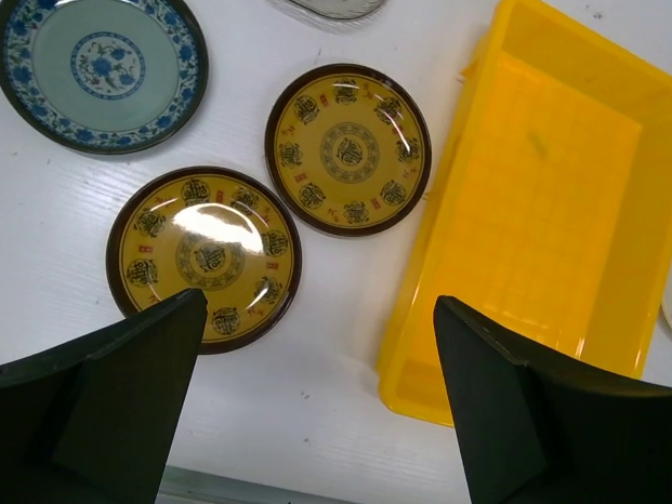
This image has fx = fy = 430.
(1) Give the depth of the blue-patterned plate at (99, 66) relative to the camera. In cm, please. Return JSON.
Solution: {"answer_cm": 33.0}
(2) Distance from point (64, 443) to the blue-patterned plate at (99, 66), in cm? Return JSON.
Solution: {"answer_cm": 34.1}
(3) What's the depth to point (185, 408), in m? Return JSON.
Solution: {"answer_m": 0.348}
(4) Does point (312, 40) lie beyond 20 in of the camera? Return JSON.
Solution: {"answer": false}
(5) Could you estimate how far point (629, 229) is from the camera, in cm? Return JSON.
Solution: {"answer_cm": 44.3}
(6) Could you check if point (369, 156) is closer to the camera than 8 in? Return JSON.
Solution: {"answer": false}
